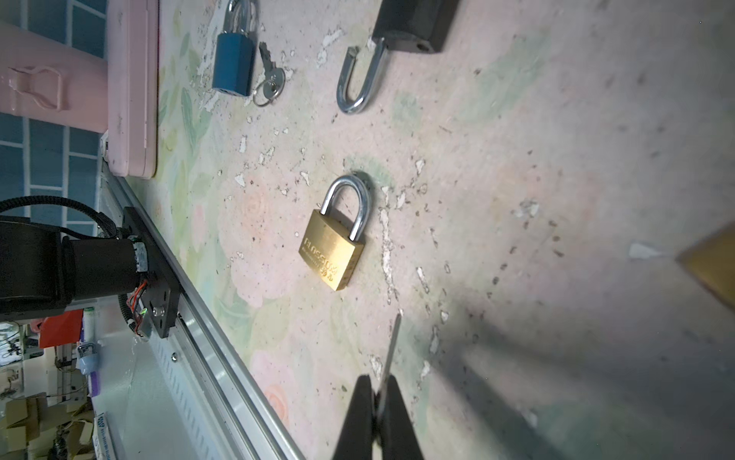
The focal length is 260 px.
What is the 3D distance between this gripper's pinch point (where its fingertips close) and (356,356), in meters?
0.045

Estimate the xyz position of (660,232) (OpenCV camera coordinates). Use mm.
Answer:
(80, -3, 72)

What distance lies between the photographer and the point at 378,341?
12.9 cm

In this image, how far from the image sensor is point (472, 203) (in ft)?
0.332

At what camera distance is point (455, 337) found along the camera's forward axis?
0.349 ft

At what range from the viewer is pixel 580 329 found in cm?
8.3

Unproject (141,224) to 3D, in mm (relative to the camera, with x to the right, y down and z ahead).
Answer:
(-306, -21, 341)

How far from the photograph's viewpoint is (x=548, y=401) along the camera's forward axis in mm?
89

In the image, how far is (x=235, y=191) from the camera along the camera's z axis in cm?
20.6

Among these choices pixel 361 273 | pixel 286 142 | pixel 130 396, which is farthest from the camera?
pixel 130 396

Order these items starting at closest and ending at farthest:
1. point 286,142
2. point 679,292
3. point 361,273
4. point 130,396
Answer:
point 679,292 → point 361,273 → point 286,142 → point 130,396

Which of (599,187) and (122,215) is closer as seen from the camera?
(599,187)

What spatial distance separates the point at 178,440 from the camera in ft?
0.952

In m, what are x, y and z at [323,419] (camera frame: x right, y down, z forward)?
(-0.030, 0.100, 0.155)

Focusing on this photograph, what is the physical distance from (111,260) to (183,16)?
253 mm

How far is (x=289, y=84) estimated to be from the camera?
0.164 meters

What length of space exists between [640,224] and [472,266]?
0.160ft

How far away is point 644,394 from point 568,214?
0.053m

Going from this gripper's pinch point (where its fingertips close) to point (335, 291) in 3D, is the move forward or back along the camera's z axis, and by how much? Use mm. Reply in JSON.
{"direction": "forward", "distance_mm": 52}

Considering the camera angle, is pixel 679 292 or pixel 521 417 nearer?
pixel 679 292

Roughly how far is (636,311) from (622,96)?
0.059 meters

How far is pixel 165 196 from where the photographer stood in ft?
0.982

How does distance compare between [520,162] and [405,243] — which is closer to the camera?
[520,162]

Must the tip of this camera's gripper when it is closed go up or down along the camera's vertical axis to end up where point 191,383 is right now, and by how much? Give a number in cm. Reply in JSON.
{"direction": "down", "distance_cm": 8.4}

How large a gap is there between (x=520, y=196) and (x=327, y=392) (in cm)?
13.9

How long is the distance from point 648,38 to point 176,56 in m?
0.366

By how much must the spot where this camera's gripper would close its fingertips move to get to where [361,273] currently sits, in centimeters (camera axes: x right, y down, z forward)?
(-0.5, -3.4, 4.0)
